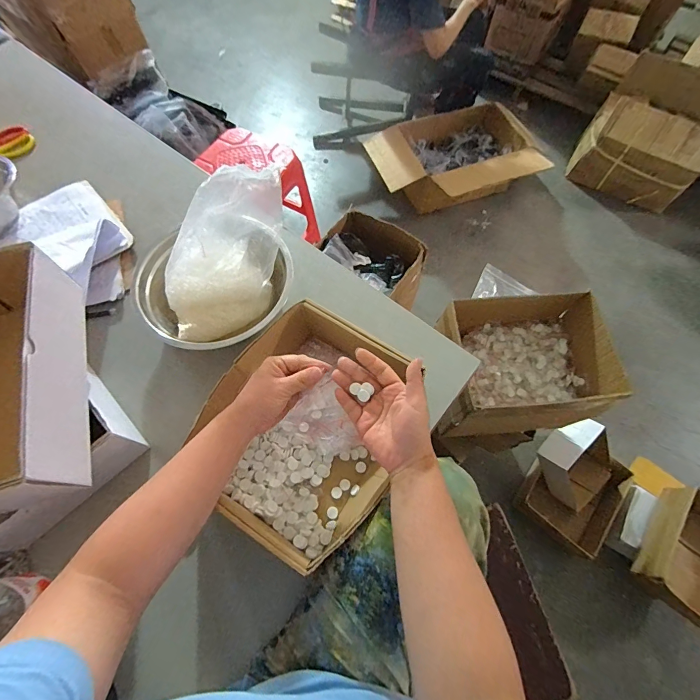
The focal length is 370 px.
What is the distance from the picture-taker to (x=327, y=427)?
0.539 metres

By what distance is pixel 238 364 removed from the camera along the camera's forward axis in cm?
50.7

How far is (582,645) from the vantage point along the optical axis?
1245 mm

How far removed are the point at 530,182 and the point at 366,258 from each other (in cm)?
156.9

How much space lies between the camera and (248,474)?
0.504 m

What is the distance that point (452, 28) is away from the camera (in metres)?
1.696

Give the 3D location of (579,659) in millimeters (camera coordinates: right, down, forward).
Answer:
(784, 1054, 1253)

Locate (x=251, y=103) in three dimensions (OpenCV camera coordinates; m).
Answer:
(-0.649, -1.630, 2.426)

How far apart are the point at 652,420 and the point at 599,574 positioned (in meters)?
0.678

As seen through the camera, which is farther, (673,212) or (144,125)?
(673,212)

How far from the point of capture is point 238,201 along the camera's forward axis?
1.793 feet

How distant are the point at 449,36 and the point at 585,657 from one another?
8.420 ft

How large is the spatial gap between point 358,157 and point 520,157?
35.85 inches

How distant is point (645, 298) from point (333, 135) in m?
1.927

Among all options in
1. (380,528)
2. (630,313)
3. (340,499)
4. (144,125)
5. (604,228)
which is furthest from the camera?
(604,228)

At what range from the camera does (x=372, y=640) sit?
0.396 m

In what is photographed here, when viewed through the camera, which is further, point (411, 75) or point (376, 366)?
point (411, 75)

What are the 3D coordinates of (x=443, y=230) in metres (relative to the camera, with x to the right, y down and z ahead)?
(0.487, -0.622, 1.918)

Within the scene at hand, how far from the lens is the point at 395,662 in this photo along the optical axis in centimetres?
40.2

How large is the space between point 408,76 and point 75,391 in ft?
6.929

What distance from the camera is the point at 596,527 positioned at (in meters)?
1.265

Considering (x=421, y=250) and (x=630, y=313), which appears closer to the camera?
(x=421, y=250)

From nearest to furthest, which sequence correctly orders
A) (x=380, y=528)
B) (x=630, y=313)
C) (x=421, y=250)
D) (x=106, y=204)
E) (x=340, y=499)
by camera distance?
(x=380, y=528) → (x=340, y=499) → (x=106, y=204) → (x=421, y=250) → (x=630, y=313)
